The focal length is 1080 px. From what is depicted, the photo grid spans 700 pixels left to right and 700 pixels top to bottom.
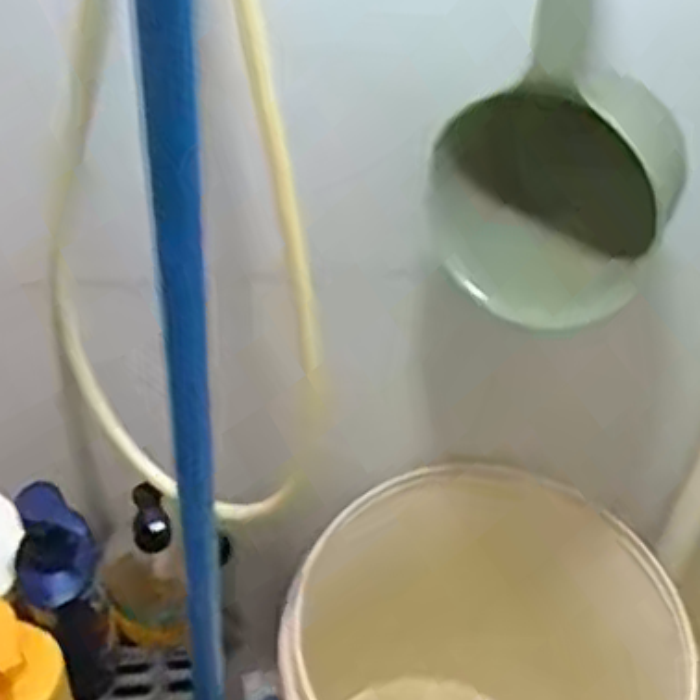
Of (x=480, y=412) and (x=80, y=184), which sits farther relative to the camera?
(x=480, y=412)

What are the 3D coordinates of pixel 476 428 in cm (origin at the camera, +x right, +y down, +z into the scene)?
(10.3, 6.4, 89.1)

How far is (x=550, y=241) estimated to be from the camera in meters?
0.628

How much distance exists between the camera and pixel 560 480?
0.943 m

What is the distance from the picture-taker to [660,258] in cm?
76.9

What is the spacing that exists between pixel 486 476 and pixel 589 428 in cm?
9.6

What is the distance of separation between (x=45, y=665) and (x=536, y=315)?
1.293 ft

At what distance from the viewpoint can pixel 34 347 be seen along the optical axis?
2.802 ft

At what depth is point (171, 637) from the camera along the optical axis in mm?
880

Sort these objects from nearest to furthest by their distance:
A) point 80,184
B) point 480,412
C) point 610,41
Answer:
1. point 610,41
2. point 80,184
3. point 480,412

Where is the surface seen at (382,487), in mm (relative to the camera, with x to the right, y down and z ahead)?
(26, 112, 889)

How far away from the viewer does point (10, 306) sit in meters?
0.791

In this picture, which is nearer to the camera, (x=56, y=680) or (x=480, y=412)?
(x=56, y=680)

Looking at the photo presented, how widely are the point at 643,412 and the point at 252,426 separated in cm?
33.8

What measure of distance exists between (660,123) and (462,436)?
33.9cm

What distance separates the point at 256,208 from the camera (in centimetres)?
73.3

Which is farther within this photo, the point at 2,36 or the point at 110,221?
the point at 110,221

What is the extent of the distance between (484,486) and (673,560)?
0.706 ft

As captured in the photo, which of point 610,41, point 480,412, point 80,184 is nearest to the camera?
point 610,41

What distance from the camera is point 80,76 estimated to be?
605 millimetres

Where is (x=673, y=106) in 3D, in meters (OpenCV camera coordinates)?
(0.201, -0.152, 0.679)

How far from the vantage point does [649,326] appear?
84.5 centimetres

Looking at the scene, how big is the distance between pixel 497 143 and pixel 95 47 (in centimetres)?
22.7
